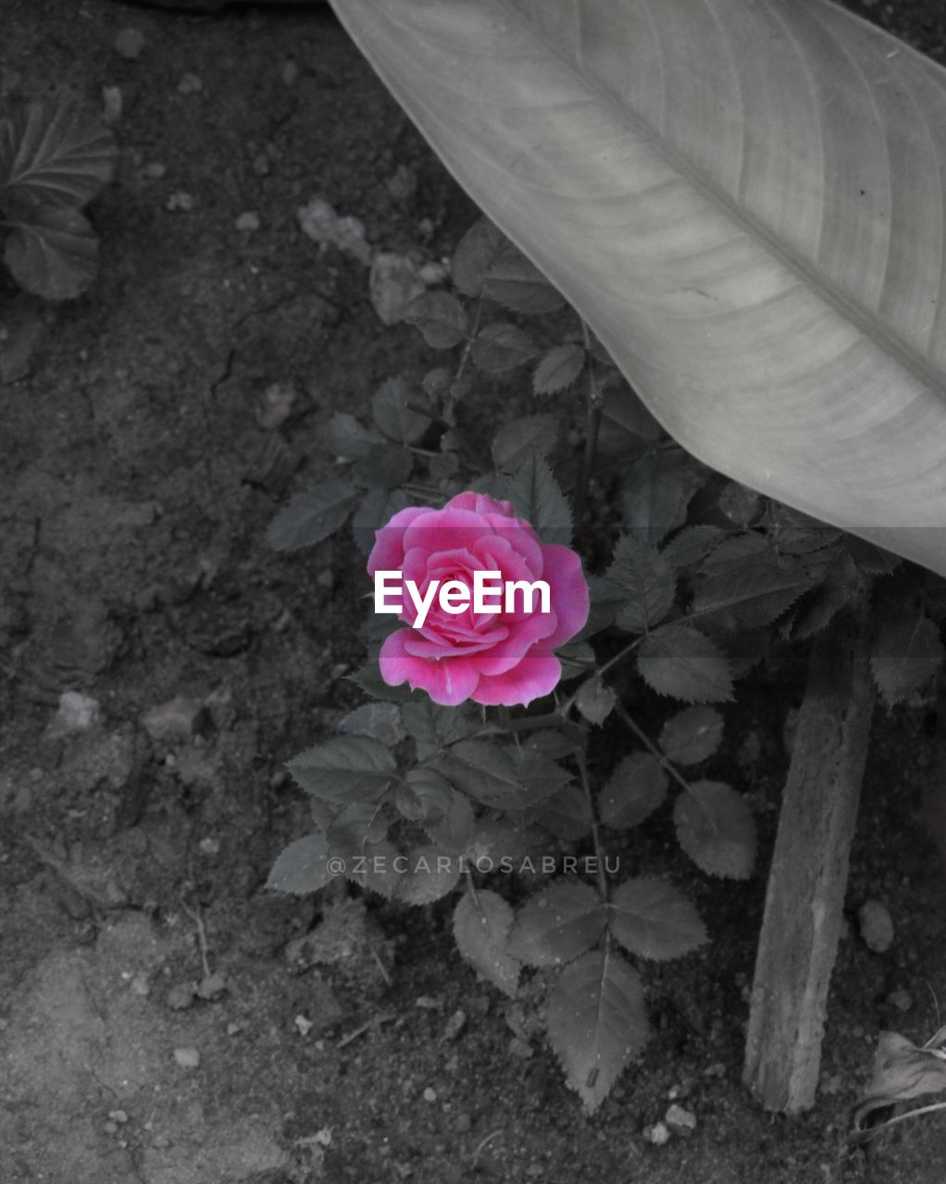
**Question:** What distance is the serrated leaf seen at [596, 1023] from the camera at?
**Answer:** 718 millimetres.

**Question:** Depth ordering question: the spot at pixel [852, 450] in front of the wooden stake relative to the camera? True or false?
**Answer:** True.

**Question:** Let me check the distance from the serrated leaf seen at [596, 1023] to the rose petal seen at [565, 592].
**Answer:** 156 millimetres.

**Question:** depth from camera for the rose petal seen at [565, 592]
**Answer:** 669 millimetres.

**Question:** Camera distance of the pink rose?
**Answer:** 631 millimetres.

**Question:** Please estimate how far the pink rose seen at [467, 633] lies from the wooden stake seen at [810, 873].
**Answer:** 197 millimetres.

